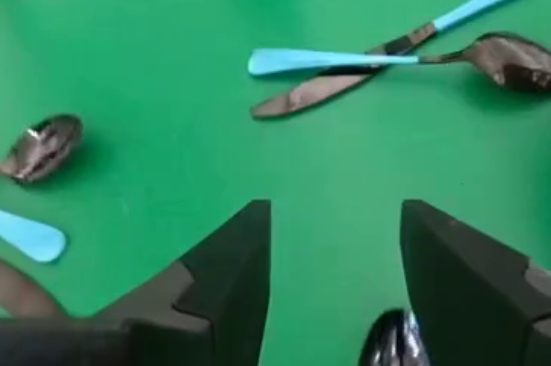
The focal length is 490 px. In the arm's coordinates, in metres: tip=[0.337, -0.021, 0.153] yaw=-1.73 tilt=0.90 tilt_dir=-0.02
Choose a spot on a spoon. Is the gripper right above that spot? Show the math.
Spoon: pixel (394, 357)
Spot straight below the gripper: (368, 323)
Error right in the image ≈ 0.011 m
Error up in the image ≈ -0.017 m
Image right, in the arm's axes = (cos(yaw), sin(yaw)) = (cos(-1.73), sin(-1.73)) = (-0.159, -0.987)
Image up, in the arm's axes = (-sin(yaw), cos(yaw)) = (0.987, -0.159)
Move = error right · image right + error up · image up = 0.011 · (-0.159, -0.987) + (-0.017) · (0.987, -0.159) = (-0.019, -0.008) m
New position = tip + move = (0.337, -0.021) + (-0.019, -0.008) = (0.318, -0.029) m
Distance to move = √((-0.019)² + (-0.008)²) = 0.021 m
Lined up (within 0.02 m)? 0.021 ≥ 0.02, so no
